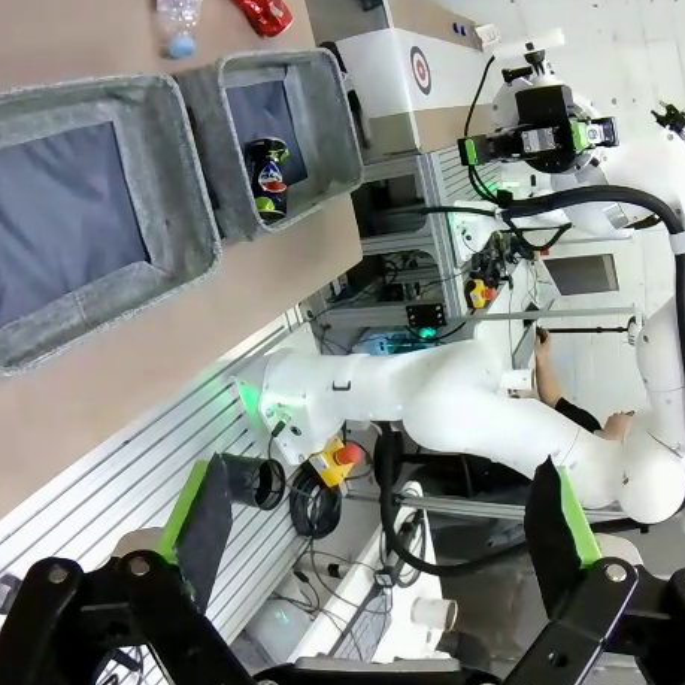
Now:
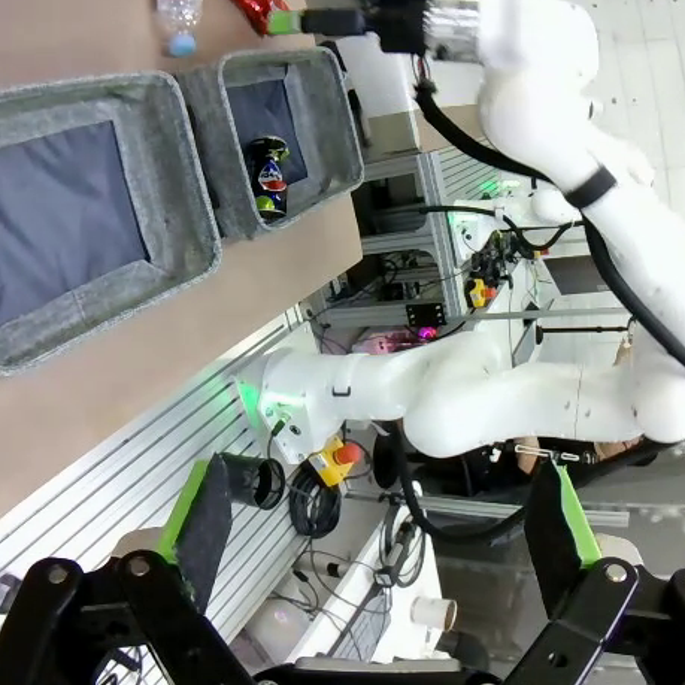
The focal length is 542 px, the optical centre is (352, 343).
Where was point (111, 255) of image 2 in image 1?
[111, 257]
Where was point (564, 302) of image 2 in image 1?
[565, 302]
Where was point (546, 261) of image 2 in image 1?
[547, 262]
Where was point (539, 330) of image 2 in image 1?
[539, 330]
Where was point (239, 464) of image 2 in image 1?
[240, 465]
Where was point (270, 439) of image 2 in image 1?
[271, 440]
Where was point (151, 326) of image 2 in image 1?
[151, 326]
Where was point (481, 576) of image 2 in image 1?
[482, 577]
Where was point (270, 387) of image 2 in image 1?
[271, 388]
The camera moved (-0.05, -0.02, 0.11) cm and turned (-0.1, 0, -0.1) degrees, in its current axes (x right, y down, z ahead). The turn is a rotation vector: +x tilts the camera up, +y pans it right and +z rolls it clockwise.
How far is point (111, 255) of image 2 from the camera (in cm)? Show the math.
In image 1: (111, 257)
Lens distortion: too large to triangulate
Depth ≈ 52.4 cm
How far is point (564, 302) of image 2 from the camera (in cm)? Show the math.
In image 1: (565, 302)
Lens distortion: too large to triangulate
Depth ≈ 294.8 cm
